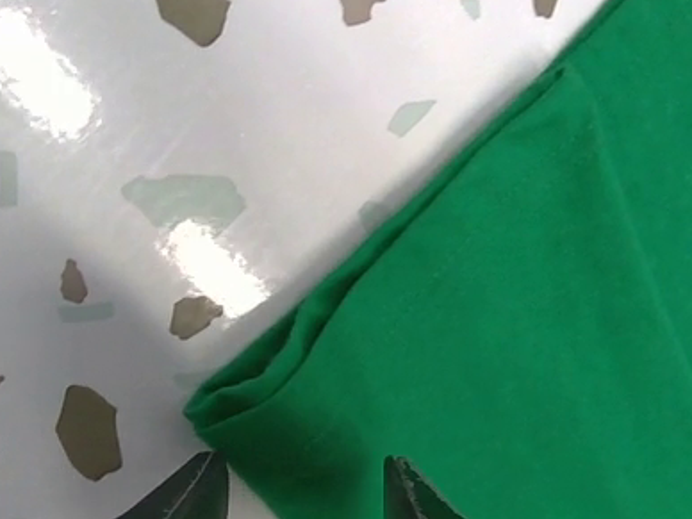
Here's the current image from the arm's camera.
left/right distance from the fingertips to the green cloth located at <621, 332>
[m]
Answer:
It comes to 0.087 meters to the right.
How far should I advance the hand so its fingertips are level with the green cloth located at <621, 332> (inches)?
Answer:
Roughly 2.1 inches.
